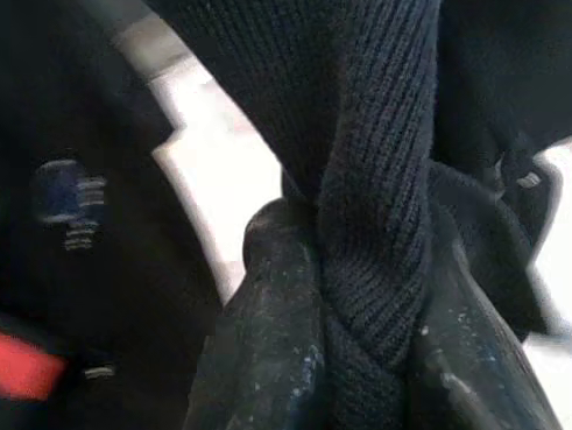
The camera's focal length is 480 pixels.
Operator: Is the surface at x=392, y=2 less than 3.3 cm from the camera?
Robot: no
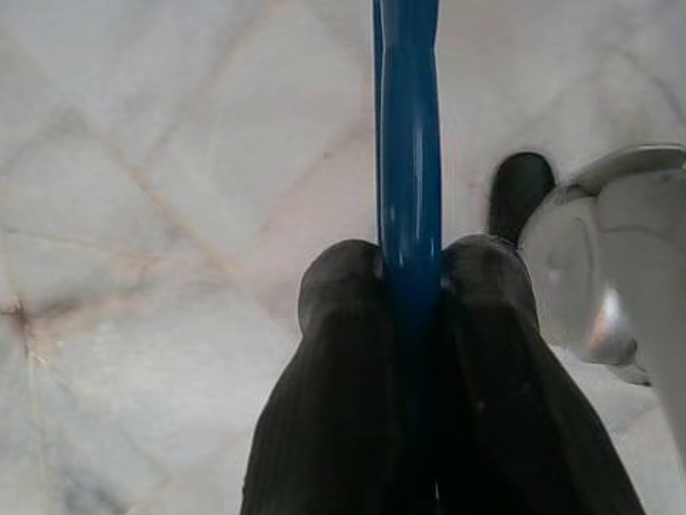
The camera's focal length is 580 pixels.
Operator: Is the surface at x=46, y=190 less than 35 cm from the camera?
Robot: no
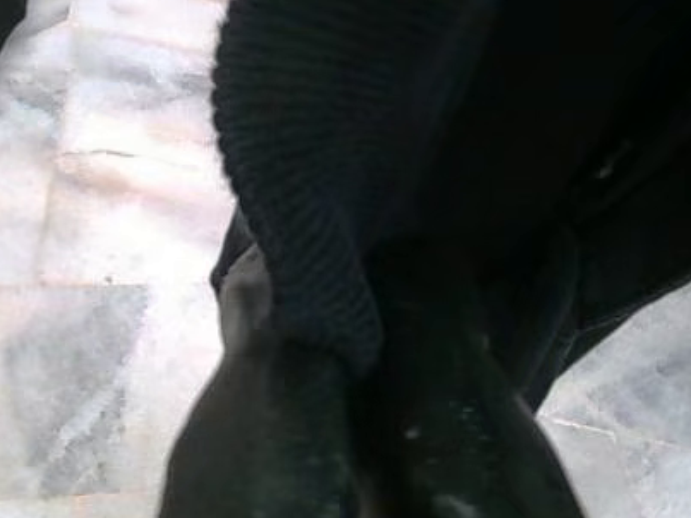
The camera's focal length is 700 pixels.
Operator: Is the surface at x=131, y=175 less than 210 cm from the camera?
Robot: yes
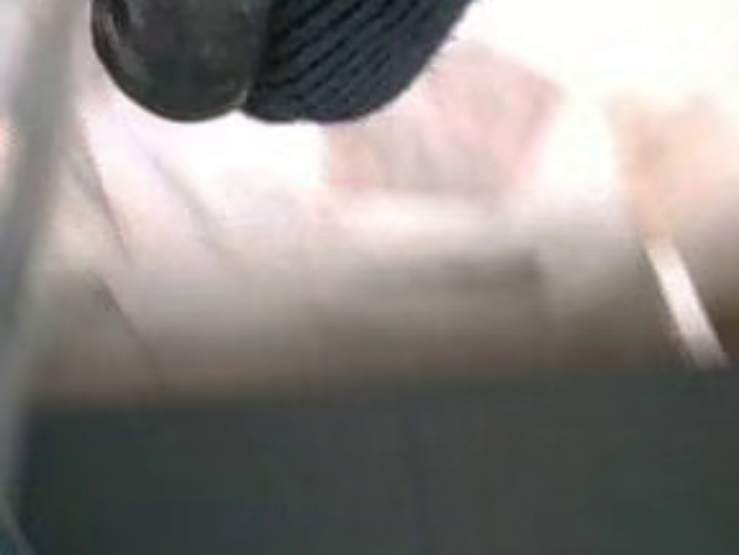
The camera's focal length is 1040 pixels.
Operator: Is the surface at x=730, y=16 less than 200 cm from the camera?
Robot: yes
